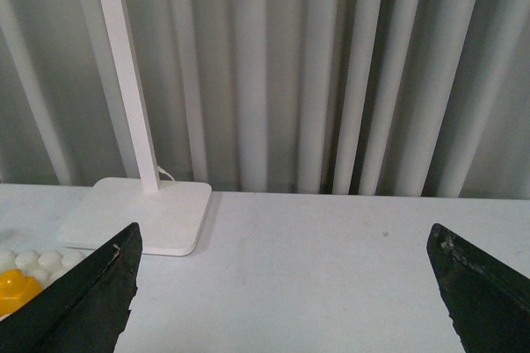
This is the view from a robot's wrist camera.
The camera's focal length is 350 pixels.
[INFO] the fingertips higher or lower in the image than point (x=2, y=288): Higher
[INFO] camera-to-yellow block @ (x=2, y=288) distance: 15.0 inches
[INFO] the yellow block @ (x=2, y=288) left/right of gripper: Left
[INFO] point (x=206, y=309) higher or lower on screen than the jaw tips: Lower
